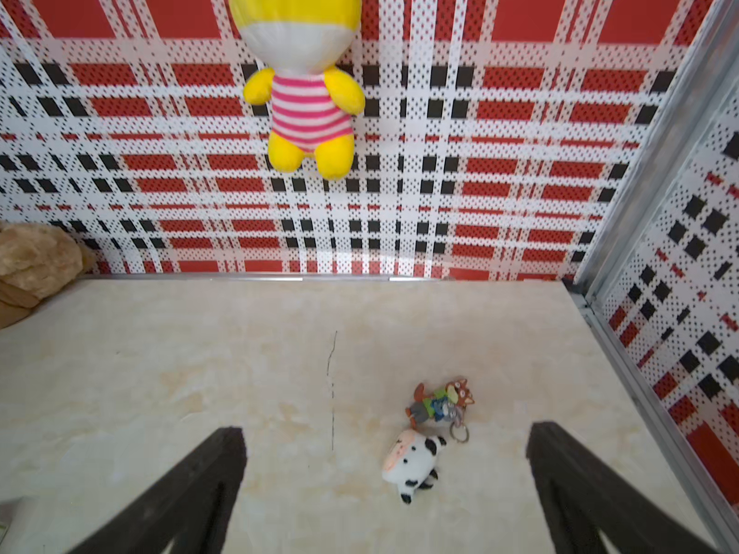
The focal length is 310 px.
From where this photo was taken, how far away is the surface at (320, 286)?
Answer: Looks like 54.0 cm.
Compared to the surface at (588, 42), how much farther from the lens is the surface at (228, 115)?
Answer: About 7.1 cm further away.
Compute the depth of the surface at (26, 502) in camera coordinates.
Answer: Approximately 31.3 cm.
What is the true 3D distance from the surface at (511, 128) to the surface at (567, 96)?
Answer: It's about 6.8 cm.
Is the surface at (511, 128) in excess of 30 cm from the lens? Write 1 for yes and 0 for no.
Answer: 1
